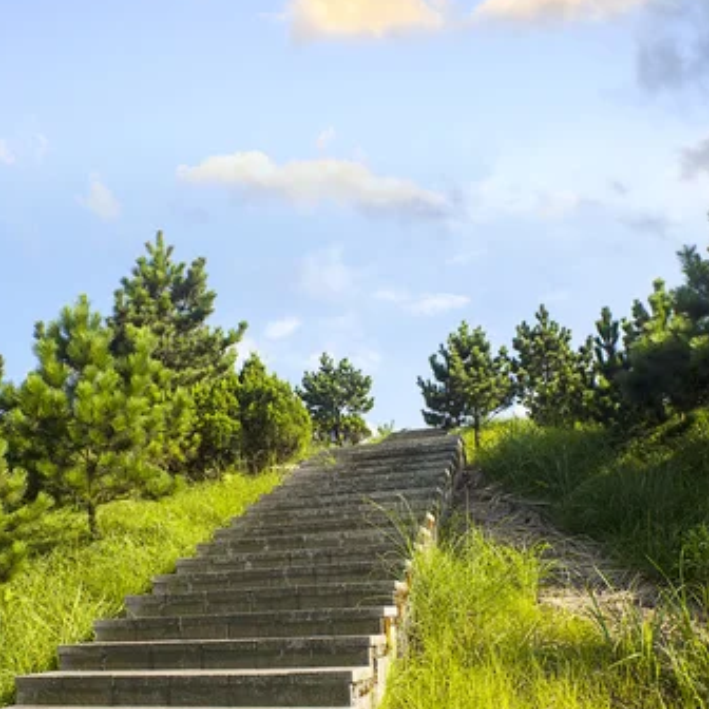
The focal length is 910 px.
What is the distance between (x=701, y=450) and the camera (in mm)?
9696

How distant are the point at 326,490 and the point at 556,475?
2.52m

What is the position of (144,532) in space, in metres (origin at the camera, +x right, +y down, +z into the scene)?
(-2.27, 1.91, 9.93)

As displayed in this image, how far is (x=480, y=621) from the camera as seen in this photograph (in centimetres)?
636

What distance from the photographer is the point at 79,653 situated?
21.9ft

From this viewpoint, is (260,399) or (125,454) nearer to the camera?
(125,454)

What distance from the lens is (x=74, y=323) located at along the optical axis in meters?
9.71

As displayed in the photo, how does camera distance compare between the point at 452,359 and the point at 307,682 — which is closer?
the point at 307,682

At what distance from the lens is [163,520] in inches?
404

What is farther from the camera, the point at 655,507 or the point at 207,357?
the point at 207,357

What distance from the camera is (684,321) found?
886 centimetres

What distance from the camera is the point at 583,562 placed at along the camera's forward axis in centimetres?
813

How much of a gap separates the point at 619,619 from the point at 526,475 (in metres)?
4.00

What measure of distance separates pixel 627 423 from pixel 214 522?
15.3ft

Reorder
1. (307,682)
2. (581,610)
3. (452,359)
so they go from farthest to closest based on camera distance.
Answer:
(452,359), (581,610), (307,682)

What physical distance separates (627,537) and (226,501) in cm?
463

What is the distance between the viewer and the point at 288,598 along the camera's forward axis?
706 cm

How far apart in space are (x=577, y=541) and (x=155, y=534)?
433 cm

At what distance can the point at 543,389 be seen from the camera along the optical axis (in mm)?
14387

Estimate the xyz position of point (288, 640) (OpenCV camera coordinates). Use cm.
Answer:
(-44, 184, 605)

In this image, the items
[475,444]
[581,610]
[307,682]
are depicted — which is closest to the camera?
[307,682]

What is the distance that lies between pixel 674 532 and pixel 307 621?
3488mm

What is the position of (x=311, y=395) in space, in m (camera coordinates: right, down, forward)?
(-1.05, 0.97, 21.90)
